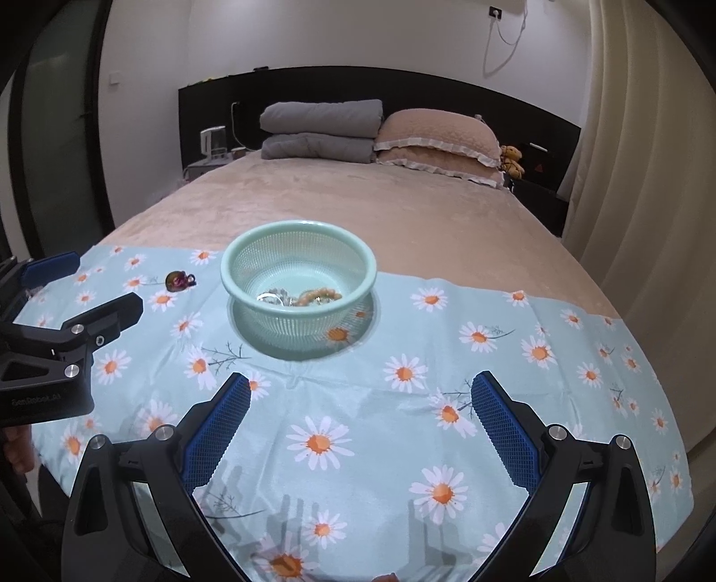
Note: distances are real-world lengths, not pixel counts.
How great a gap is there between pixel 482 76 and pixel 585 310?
5.251ft

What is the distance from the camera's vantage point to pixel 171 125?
4.801 ft

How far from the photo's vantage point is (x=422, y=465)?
22.6 centimetres

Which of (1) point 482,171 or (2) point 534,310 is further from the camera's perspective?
(1) point 482,171

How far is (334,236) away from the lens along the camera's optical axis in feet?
1.384

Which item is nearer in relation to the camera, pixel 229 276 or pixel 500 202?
pixel 229 276

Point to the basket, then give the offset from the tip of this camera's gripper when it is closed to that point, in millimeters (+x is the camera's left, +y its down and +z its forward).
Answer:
(251, 264), offset (163, -87, 266)

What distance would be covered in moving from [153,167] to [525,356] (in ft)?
7.675

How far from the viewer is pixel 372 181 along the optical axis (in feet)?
3.161

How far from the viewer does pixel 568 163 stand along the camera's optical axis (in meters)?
1.275

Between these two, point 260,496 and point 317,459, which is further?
point 317,459

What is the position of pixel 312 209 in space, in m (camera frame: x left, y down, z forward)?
(0.117, -0.226, 0.675)

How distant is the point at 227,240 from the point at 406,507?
550 mm

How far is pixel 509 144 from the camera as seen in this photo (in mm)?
1368

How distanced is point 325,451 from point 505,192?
1.403 metres

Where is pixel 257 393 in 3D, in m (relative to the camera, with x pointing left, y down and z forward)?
(0.110, 0.106, 0.277)

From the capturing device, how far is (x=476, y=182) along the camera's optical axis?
119.1 cm

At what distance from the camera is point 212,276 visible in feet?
1.384
